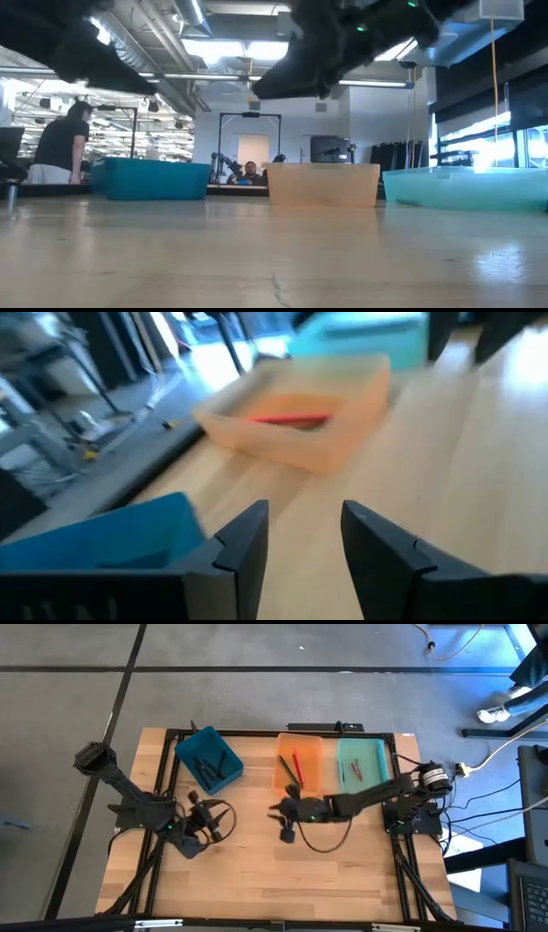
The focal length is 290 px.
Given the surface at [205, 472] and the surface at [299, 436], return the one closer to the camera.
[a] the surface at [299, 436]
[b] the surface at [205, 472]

[a] the surface at [299, 436]

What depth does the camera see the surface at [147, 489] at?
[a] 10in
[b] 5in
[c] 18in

[c] 18in

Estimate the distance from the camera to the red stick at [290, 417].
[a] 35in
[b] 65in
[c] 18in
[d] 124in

[c] 18in

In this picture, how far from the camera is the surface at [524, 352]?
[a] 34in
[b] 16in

[b] 16in

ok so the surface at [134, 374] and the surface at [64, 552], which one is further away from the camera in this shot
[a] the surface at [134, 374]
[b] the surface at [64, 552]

[a] the surface at [134, 374]

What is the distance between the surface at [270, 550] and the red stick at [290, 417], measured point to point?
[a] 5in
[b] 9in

[b] 9in

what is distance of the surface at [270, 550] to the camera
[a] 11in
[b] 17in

[a] 11in

